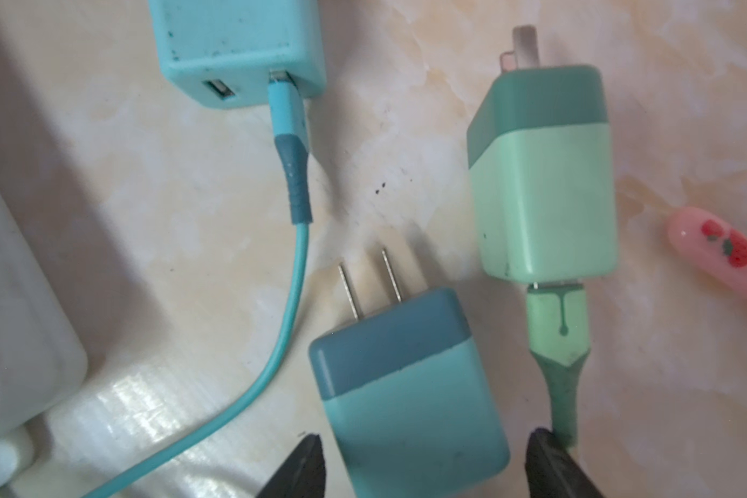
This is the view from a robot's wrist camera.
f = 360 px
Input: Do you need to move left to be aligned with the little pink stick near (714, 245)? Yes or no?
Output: No.
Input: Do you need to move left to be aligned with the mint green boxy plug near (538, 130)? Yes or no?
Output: No.
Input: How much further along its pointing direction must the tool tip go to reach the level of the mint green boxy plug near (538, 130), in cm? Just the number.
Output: 2.0
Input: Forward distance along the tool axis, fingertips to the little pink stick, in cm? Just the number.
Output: 3.9
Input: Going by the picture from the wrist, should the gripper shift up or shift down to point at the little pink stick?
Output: up
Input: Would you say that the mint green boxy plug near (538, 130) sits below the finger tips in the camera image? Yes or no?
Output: No.
